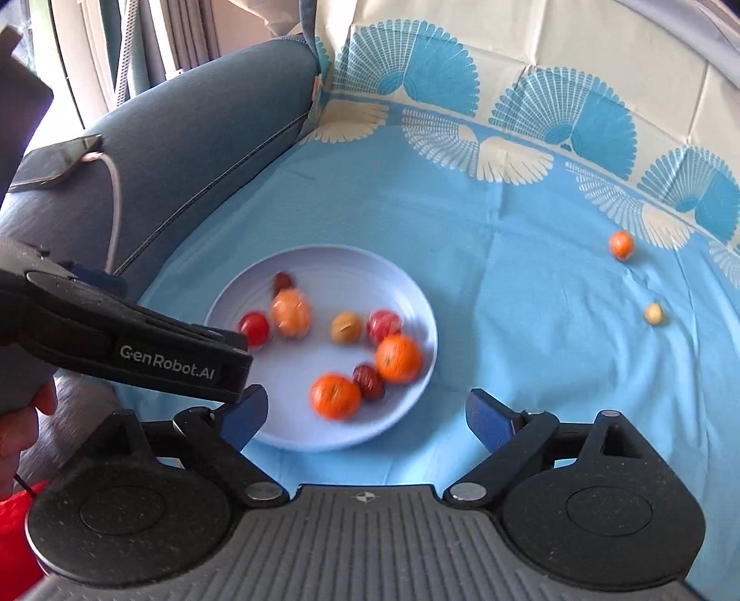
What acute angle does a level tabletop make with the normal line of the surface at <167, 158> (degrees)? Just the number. 20
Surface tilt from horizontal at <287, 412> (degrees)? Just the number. 7
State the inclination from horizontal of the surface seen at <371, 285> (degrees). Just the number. 19
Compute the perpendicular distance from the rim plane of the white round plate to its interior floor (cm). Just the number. 2
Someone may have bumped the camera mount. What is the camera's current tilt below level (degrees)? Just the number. 52
